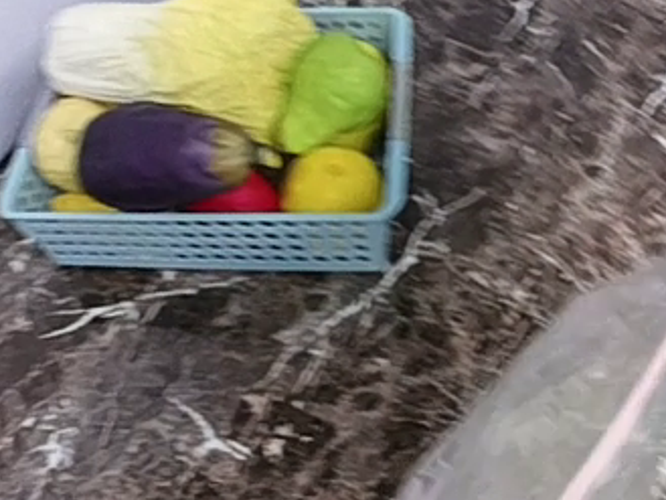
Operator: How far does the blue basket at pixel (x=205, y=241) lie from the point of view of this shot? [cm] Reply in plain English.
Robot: I'd estimate 48.3 centimeters.
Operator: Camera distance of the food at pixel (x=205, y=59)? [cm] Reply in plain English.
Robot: About 43.2 centimeters.
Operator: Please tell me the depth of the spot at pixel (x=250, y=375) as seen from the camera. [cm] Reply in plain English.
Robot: Somewhere near 47.7 centimeters.
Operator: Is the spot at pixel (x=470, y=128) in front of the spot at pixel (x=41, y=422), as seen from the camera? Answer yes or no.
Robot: no
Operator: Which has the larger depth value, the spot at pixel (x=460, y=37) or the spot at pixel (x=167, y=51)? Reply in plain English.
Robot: The spot at pixel (x=460, y=37).
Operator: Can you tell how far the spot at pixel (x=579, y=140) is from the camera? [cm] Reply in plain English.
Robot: 55.4 centimeters, roughly.
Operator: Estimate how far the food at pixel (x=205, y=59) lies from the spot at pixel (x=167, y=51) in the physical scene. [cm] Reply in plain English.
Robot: Roughly 3.3 centimeters in a straight line.
